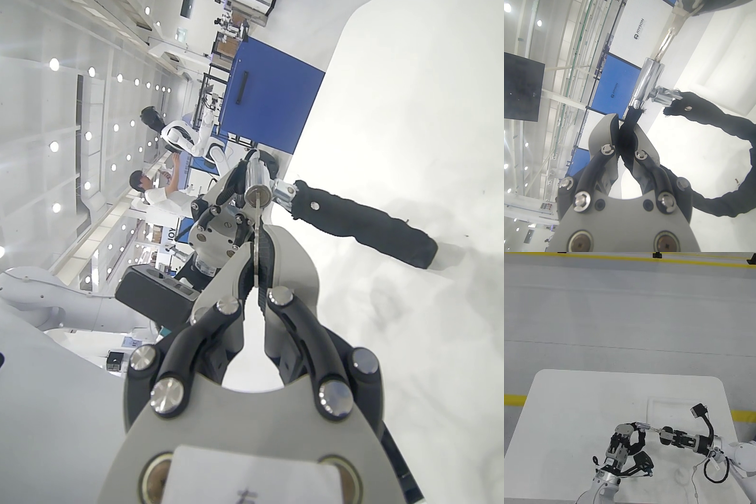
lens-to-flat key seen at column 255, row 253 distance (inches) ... 4.7
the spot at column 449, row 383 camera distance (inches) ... 8.8
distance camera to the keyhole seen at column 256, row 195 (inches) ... 6.4
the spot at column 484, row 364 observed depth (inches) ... 7.9
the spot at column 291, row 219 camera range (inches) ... 23.5
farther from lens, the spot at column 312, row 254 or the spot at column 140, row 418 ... spot at column 312, row 254
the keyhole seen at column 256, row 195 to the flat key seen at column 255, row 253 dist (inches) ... 2.4
